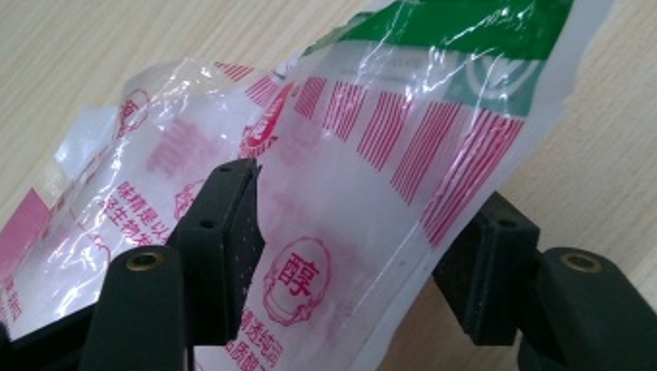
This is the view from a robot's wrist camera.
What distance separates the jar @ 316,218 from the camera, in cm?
no jar visible
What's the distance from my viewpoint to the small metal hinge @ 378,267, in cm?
can't see any small metal hinge
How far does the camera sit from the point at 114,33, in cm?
21.3
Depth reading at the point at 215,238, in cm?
7.1
